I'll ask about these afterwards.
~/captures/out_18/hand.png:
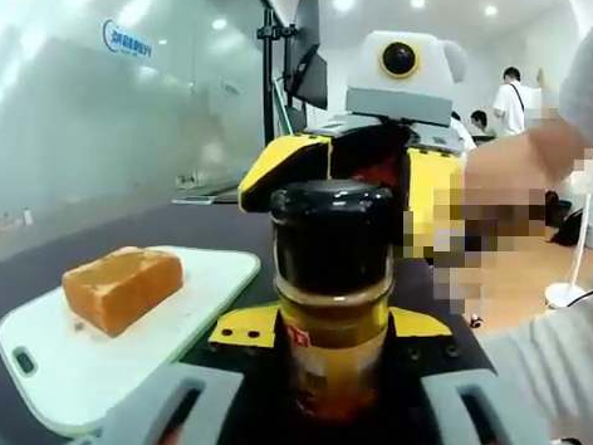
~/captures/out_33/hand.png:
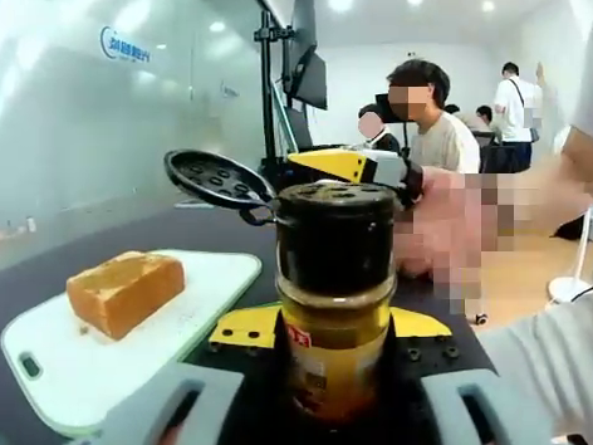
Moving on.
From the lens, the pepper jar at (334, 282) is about 2.7 inches away.
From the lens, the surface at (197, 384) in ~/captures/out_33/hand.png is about 2.4 inches away.
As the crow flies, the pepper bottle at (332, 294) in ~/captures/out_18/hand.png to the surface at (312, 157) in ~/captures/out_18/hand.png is 2.8 inches.
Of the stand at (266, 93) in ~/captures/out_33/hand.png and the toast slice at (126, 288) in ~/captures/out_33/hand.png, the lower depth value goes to the toast slice.
